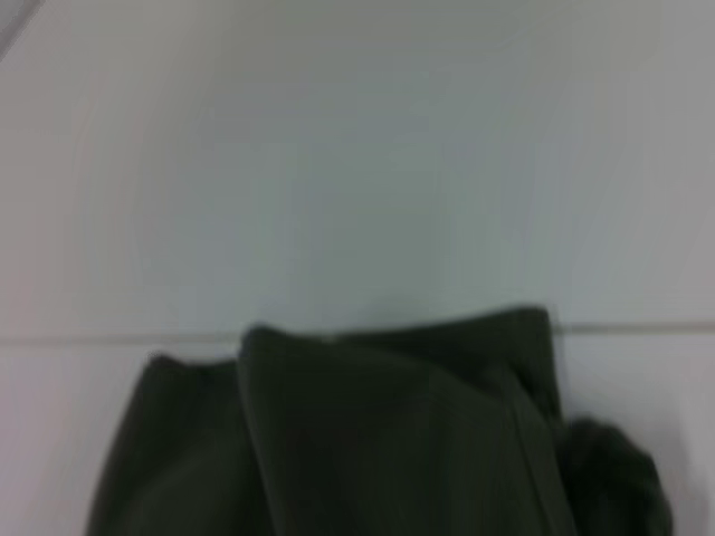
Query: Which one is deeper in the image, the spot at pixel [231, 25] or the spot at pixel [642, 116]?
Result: the spot at pixel [231, 25]
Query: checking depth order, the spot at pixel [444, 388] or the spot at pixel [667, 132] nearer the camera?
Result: the spot at pixel [444, 388]
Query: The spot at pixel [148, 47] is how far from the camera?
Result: about 68 cm
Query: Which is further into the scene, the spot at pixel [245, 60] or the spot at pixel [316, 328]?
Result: the spot at pixel [245, 60]
